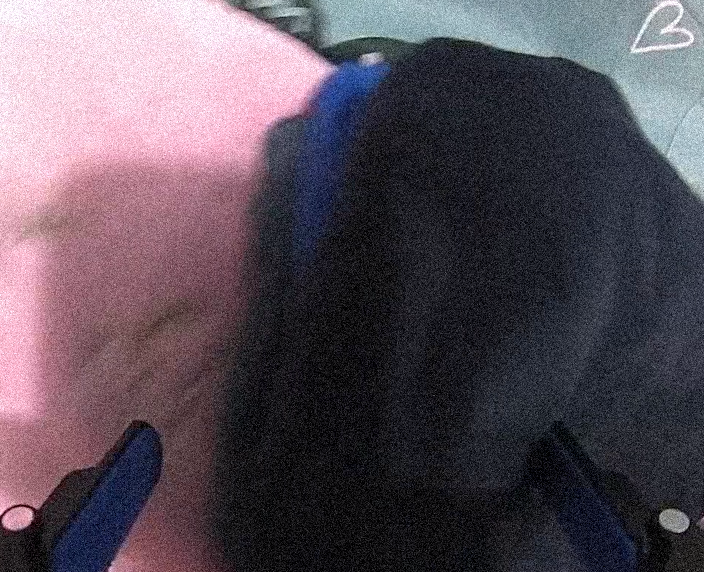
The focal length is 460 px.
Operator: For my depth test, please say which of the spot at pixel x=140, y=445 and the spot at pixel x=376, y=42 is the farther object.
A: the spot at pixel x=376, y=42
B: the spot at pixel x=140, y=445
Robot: A
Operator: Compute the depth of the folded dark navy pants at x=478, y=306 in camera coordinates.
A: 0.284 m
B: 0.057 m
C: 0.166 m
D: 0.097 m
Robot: D
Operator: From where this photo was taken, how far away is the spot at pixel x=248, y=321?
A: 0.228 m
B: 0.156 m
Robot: B
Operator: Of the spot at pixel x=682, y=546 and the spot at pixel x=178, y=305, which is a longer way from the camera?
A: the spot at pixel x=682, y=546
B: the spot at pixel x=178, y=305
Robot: B
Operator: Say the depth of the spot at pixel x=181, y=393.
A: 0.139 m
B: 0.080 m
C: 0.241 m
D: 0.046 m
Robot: A
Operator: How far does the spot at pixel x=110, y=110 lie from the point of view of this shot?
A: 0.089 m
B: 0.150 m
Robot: B
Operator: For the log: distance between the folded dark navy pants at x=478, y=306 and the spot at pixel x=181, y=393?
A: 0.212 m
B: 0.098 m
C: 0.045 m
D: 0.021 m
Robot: B
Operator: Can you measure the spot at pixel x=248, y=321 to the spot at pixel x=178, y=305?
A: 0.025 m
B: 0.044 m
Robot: A
